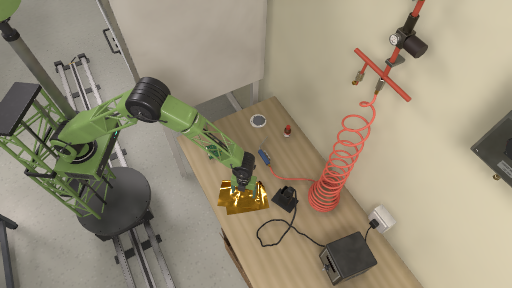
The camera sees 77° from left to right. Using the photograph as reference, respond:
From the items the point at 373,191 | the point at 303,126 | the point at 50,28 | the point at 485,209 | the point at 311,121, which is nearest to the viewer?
the point at 485,209

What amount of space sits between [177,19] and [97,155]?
78.7 centimetres

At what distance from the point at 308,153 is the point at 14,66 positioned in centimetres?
314.4

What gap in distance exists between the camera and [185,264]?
220.5cm

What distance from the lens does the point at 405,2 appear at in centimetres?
94.0

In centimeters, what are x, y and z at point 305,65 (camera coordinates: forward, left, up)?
(158.7, -24.5, 38.8)

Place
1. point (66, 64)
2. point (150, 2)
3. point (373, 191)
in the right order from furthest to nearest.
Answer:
point (66, 64), point (373, 191), point (150, 2)

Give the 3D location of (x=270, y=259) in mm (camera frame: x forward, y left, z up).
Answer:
(1517, -68, -546)

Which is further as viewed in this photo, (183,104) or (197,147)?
(197,147)

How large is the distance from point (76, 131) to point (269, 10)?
1100mm

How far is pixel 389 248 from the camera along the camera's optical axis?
5.098ft

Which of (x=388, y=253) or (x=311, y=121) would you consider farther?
(x=311, y=121)

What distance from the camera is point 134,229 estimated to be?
7.561ft

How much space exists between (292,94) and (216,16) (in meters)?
0.599

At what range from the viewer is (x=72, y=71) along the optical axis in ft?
10.308

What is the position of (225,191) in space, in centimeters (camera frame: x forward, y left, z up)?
(169.9, 16.1, -25.1)

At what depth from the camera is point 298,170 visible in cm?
177.8

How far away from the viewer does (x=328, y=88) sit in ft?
4.884

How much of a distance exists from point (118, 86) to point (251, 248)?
2271 millimetres

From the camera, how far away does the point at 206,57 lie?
1.712 m

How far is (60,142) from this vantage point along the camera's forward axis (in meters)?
1.476

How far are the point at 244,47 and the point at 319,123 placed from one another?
597mm

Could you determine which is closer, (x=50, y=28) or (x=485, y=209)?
(x=485, y=209)
